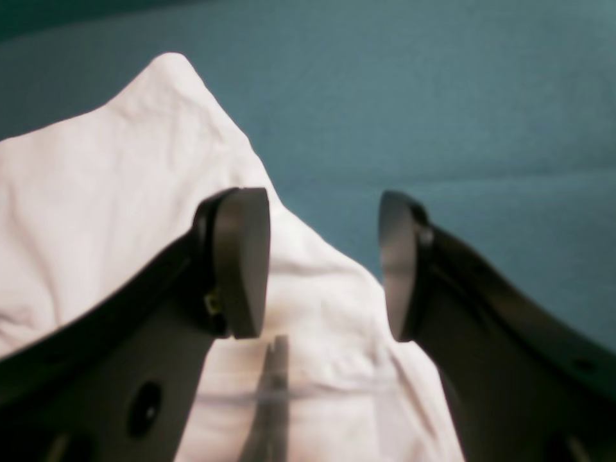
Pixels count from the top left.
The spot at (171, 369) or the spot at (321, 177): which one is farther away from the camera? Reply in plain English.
The spot at (321, 177) is the farther one.

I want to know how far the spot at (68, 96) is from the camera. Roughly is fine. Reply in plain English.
About 255 mm from the camera.

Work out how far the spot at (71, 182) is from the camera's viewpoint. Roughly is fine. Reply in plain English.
Around 226 mm.

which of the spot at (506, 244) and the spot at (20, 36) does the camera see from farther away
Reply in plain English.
Probably the spot at (20, 36).

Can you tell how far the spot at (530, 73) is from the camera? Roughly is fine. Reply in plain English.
I'd say 190 mm.

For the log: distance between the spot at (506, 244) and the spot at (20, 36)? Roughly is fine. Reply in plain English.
Looks like 383 mm.

